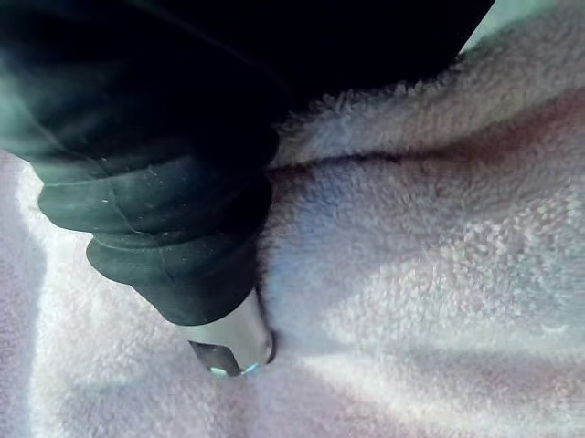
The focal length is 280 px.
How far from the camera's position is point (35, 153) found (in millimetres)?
47

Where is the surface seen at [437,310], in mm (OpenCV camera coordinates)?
(38, 20, 68)

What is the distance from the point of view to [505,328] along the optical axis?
0.223ft

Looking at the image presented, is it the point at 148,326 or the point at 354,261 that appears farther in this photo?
the point at 148,326

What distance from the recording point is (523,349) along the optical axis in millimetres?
70

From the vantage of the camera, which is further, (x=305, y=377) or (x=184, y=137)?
(x=305, y=377)

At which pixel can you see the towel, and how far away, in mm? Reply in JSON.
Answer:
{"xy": [411, 256], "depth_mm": 67}

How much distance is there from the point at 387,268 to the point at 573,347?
0.05 m

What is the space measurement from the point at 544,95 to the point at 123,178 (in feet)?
0.32

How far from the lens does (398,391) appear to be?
0.08 m

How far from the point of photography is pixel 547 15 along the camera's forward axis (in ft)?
0.22

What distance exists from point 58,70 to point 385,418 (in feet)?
0.38

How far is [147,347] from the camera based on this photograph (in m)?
0.10

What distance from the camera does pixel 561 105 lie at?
0.215ft

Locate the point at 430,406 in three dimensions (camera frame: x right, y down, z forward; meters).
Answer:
(0.044, 0.054, 0.083)

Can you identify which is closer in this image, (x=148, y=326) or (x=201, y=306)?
(x=201, y=306)

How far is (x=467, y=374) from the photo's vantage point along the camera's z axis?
0.08 m

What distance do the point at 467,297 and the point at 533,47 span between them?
0.06 meters
